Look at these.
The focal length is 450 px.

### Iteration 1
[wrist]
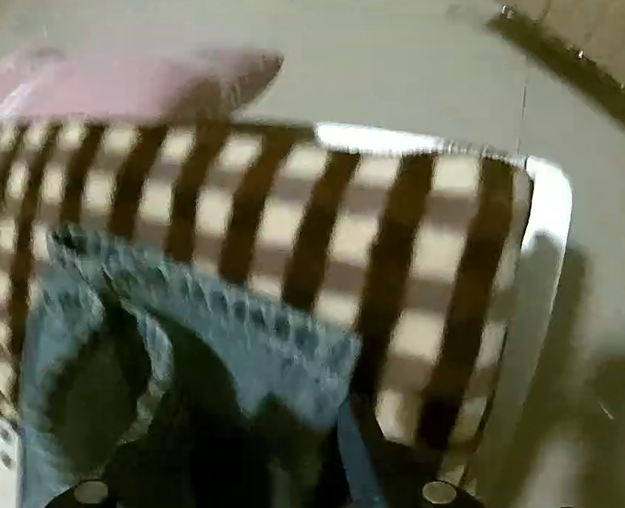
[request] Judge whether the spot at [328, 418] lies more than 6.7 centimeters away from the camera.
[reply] yes
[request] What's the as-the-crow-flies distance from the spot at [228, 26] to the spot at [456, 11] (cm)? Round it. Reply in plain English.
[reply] Taking depth into account, the spot at [228, 26] and the spot at [456, 11] are 41 centimeters apart.

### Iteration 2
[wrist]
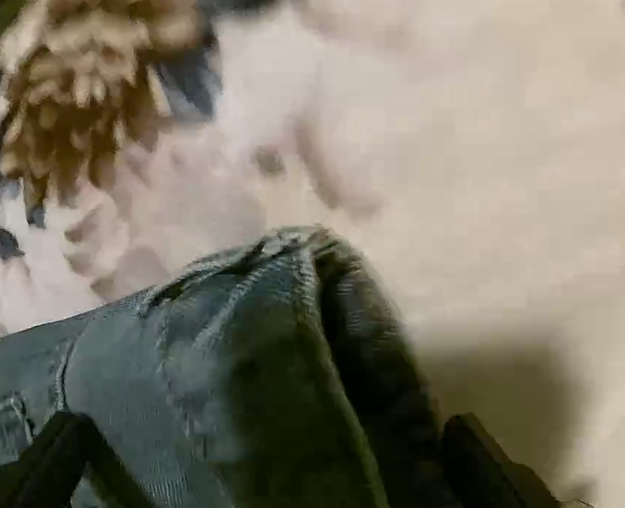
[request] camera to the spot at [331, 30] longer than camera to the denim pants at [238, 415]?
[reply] yes
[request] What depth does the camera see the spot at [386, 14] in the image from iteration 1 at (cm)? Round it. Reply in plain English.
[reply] The camera sees the spot at [386, 14] in the image from iteration 1 at a depth of 64 centimeters.
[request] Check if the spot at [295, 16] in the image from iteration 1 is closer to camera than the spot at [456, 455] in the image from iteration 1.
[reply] no
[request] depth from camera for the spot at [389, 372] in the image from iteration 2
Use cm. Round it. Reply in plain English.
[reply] The scene depth at the spot at [389, 372] in the image from iteration 2 is 11 centimeters.
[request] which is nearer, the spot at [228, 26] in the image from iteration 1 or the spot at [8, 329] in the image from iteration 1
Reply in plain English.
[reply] Of the spot at [228, 26] in the image from iteration 1 and the spot at [8, 329] in the image from iteration 1, the one in front from the camera's view is the spot at [8, 329] in the image from iteration 1.
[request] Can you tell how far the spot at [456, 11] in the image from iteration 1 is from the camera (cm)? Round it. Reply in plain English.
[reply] The distance from the camera to the spot at [456, 11] in the image from iteration 1 is 60 centimeters.
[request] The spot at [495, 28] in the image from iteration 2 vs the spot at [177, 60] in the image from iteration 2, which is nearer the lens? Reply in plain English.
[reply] When the spot at [495, 28] in the image from iteration 2 and the spot at [177, 60] in the image from iteration 2 are compared by distance to the camera, the closer is the spot at [495, 28] in the image from iteration 2.
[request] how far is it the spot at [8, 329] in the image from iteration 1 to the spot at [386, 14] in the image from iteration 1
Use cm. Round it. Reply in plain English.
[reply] The spot at [8, 329] in the image from iteration 1 and the spot at [386, 14] in the image from iteration 1 are 67 centimeters apart.
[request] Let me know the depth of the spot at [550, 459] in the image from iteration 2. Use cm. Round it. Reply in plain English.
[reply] The spot at [550, 459] in the image from iteration 2 lies at roughly 10 centimeters from the camera.
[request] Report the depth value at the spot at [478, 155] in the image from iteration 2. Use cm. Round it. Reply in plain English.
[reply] The scene depth at the spot at [478, 155] in the image from iteration 2 is 11 centimeters.
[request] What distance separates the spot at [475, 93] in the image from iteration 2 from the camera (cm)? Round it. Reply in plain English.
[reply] The spot at [475, 93] in the image from iteration 2 is at a depth of 11 centimeters.
